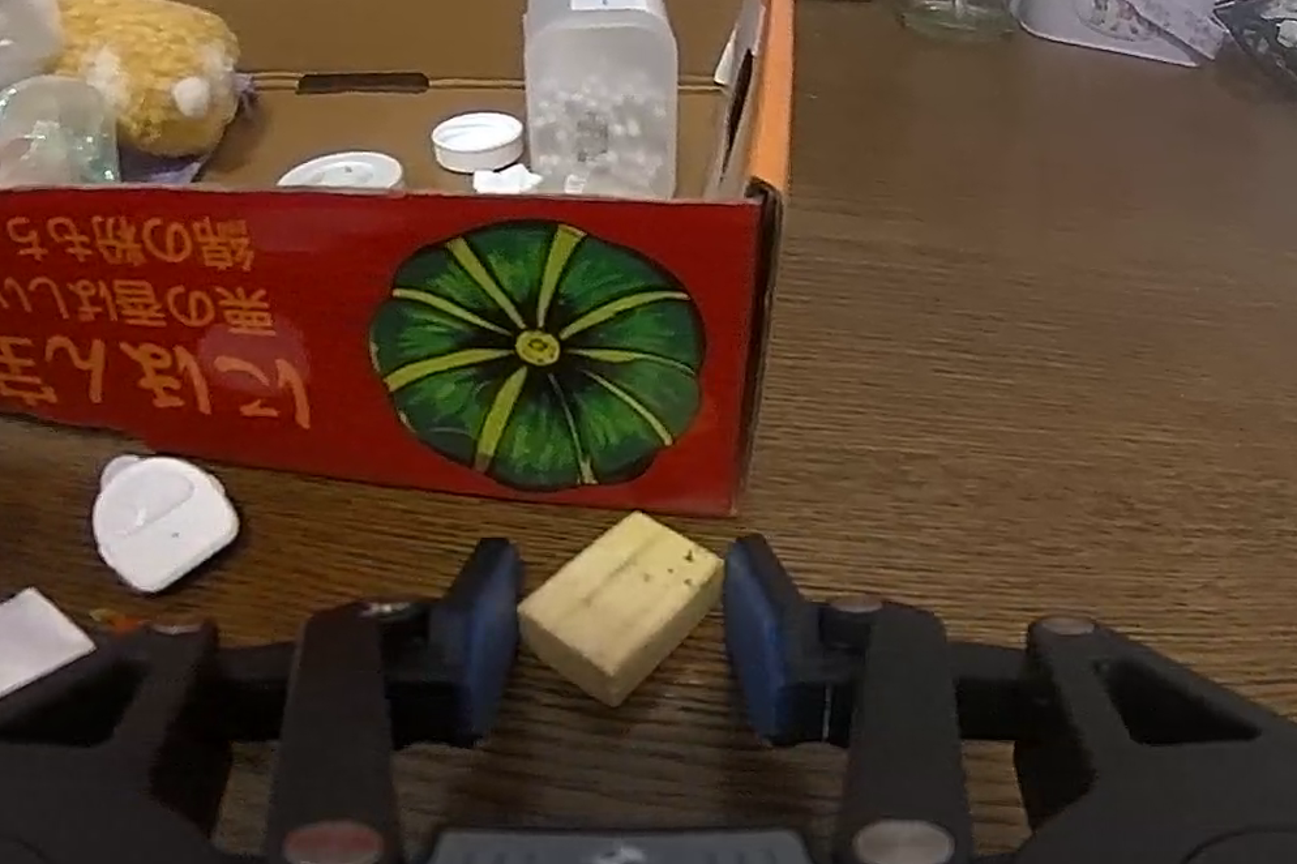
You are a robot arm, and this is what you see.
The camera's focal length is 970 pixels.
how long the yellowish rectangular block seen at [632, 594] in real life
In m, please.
0.032 meters.
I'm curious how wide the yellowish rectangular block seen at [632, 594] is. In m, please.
0.022 meters.
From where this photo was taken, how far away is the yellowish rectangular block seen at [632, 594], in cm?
15.7 centimeters.
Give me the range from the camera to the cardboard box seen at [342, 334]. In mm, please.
171 millimeters.
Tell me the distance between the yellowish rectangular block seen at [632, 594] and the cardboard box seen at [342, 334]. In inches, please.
2.7 inches.
